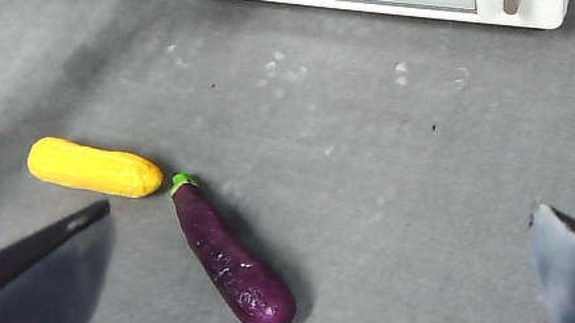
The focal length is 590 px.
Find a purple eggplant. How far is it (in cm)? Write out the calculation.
Location: (256, 294)
Edge pixels: (207, 272), (240, 243)
Span in pixels = √((240 − 207)² + (272 − 243)²) = 44 px
Real span ≈ 3.1 cm
Distance = focal length × real span ÷ span in pixels = 590 × 3.1 ÷ 44 = 41.6 cm
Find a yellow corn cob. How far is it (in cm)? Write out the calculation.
Location: (57, 161)
Edge pixels: (91, 188), (99, 150)
Span in pixels = √((99 − 91)² + (188 − 150)²) = 39 px
Real span ≈ 3.3 cm
Distance = focal length × real span ÷ span in pixels = 590 × 3.3 ÷ 39 = 49.9 cm
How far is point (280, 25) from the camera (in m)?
0.583
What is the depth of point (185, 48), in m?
0.600
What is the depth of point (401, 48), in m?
0.526
